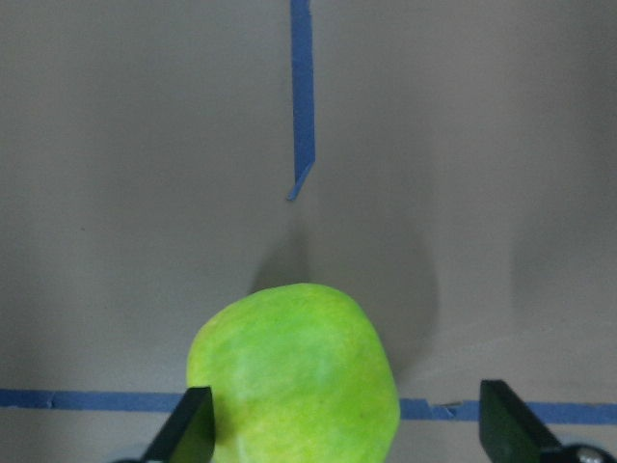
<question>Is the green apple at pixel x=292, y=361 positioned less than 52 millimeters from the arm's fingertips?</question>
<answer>Yep</answer>
